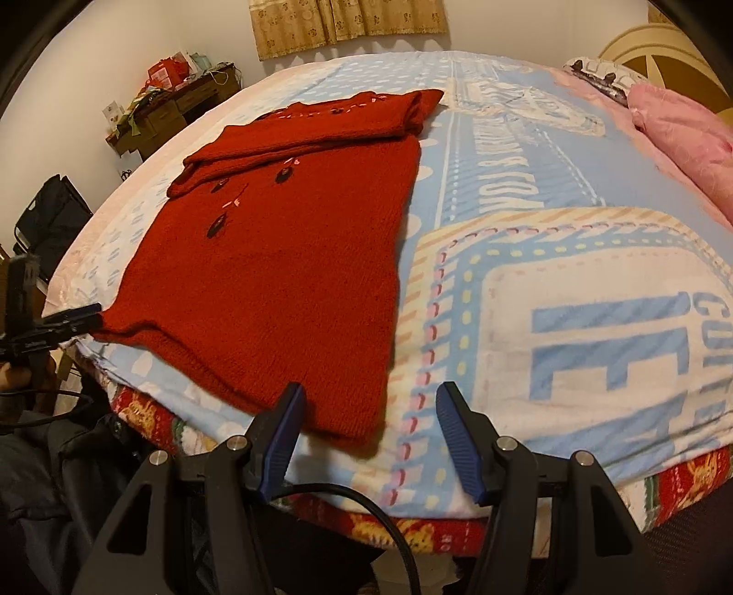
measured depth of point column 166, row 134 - 52 inches
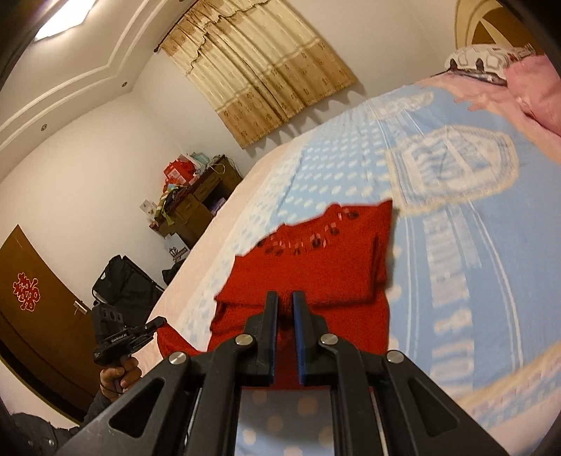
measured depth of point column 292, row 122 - 87 inches
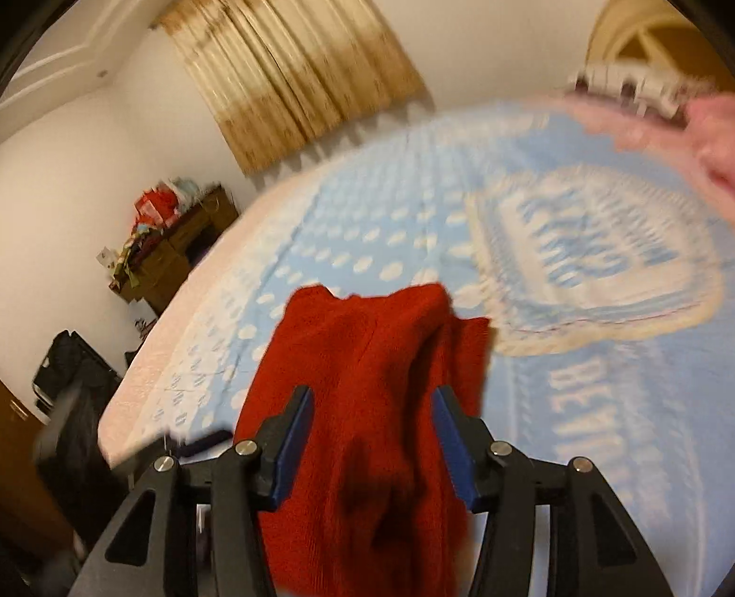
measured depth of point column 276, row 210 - 36 inches
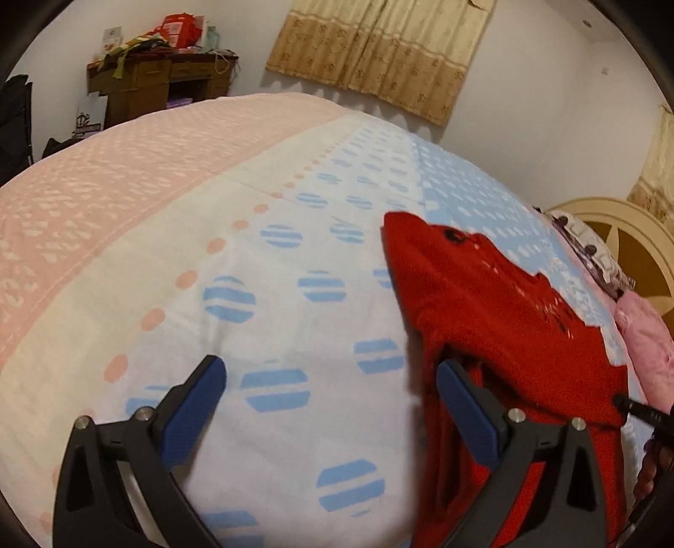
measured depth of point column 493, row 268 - 8 inches
